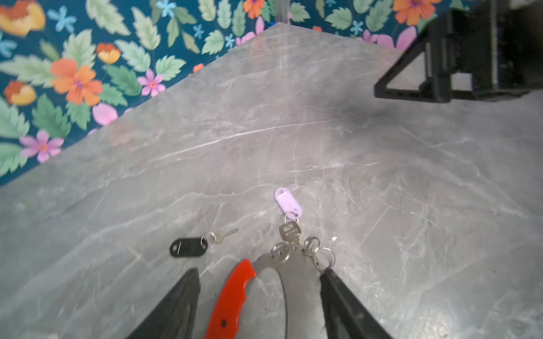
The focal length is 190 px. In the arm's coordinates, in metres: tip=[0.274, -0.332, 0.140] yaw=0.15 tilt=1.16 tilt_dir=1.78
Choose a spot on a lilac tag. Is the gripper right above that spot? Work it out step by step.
Lilac tag: at (288, 201)
Where the gripper would land: (274, 310)
Offset right in the image ≈ 0.024 m
Offset up in the image ≈ 0.111 m
Image right, in the arm's axes = (cos(yaw), sin(yaw)) = (cos(0.15), sin(0.15)) = (0.989, 0.149)
Image up, in the arm's axes = (-sin(yaw), cos(yaw)) = (-0.149, 0.989)
Move = offset right × image right + offset up × image up = 0.024 × (0.989, 0.149) + 0.111 × (-0.149, 0.989) = (0.007, 0.113) m
Target = tip + move = (0.274, -0.332) + (0.007, 0.113) = (0.281, -0.219) m
Length of the move = √(0.007² + 0.113²) = 0.113 m
Lined up (within 0.02 m)? 0.113 ≥ 0.02, so no
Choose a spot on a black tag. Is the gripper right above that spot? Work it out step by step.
Black tag: at (188, 247)
Where the gripper would land: (274, 310)
Offset right in the image ≈ -0.102 m
Offset up in the image ≈ 0.062 m
Image right, in the arm's axes = (cos(yaw), sin(yaw)) = (cos(0.15), sin(0.15)) = (0.989, 0.149)
Image up, in the arm's axes = (-sin(yaw), cos(yaw)) = (-0.149, 0.989)
Move = offset right × image right + offset up × image up = -0.102 × (0.989, 0.149) + 0.062 × (-0.149, 0.989) = (-0.110, 0.046) m
Target = tip + move = (0.274, -0.332) + (-0.110, 0.046) = (0.164, -0.286) m
Length of the move = √((-0.110)² + 0.046²) = 0.119 m
Lined up (within 0.02 m)? 0.119 ≥ 0.02, so no
